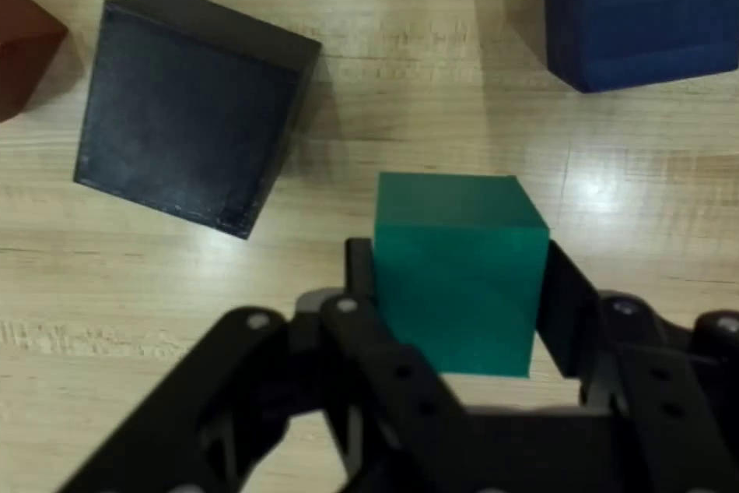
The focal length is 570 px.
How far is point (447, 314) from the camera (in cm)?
15.2
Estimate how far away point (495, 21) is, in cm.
23.6
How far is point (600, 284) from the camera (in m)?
0.282
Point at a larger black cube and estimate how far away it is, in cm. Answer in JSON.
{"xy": [202, 71], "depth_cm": 18.4}
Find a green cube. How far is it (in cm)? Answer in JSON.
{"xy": [461, 233], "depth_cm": 14.5}
